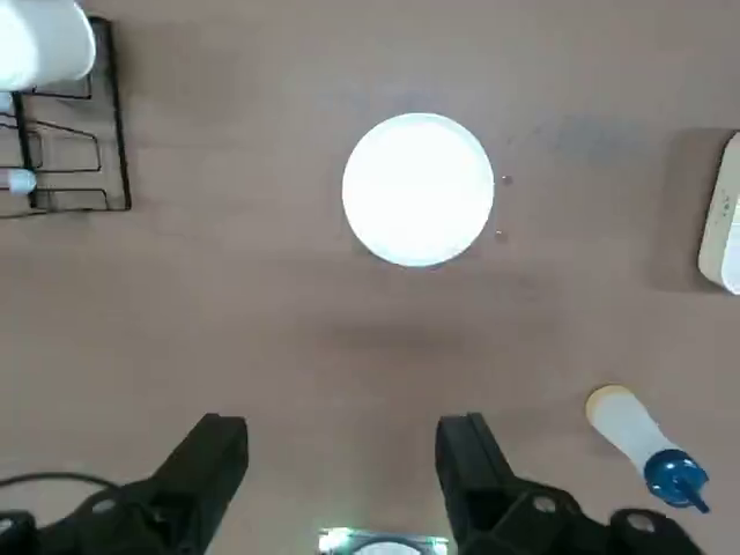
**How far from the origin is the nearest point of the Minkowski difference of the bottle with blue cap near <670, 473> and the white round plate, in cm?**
27.2 cm

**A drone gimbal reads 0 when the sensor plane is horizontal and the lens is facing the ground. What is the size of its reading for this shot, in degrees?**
13 deg

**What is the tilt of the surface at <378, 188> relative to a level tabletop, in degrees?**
4 deg

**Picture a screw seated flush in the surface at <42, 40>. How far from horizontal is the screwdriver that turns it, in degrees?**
2 deg

